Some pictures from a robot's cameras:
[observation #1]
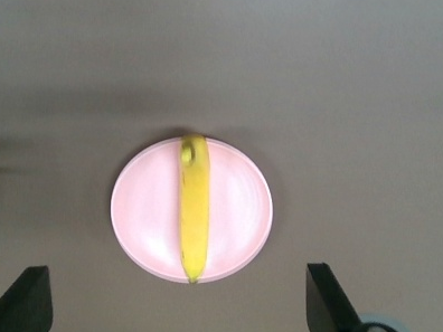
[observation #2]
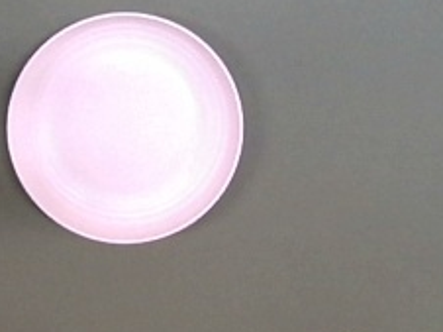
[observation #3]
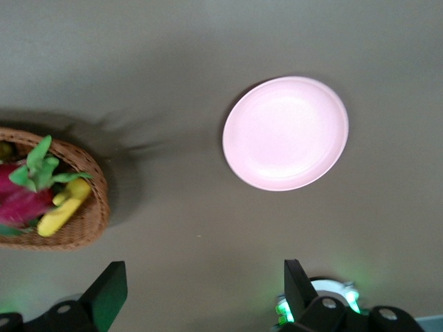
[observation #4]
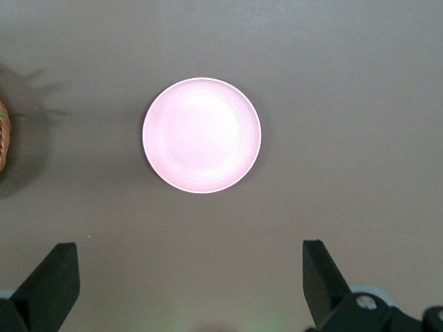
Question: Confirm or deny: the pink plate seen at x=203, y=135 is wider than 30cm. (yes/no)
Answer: no

